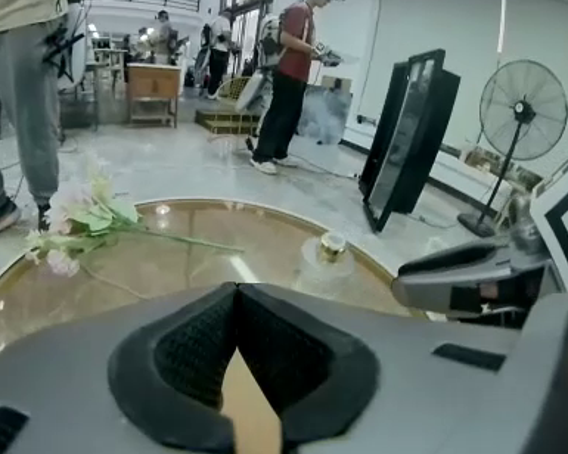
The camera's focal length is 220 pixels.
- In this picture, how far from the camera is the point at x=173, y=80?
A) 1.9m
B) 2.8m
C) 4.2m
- A
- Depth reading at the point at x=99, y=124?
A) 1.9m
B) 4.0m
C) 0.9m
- A
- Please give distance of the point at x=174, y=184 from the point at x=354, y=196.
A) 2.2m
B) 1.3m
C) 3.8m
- B
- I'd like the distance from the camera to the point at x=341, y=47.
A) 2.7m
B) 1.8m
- A
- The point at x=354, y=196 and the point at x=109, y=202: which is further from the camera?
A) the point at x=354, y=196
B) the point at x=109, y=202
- A
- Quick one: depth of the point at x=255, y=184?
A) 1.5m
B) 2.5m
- A
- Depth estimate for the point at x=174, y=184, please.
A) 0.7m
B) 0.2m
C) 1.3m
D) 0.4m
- C
